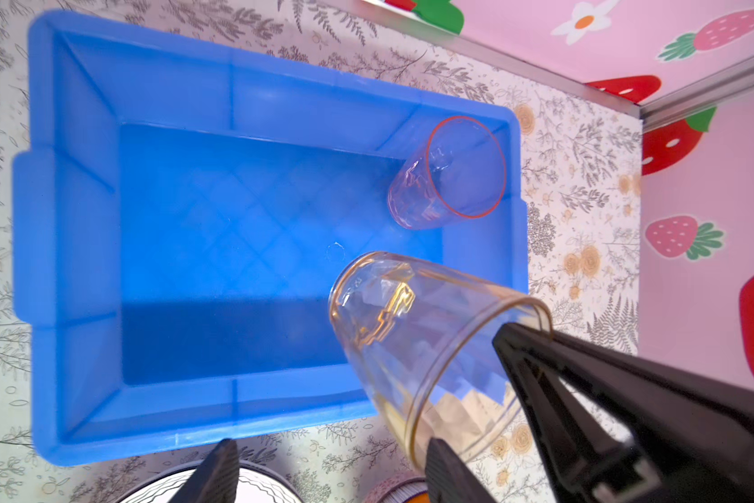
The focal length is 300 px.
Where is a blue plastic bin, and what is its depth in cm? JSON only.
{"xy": [203, 175], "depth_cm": 28.1}
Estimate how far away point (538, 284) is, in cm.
42.1
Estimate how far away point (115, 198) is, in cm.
25.1
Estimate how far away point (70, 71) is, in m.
0.188
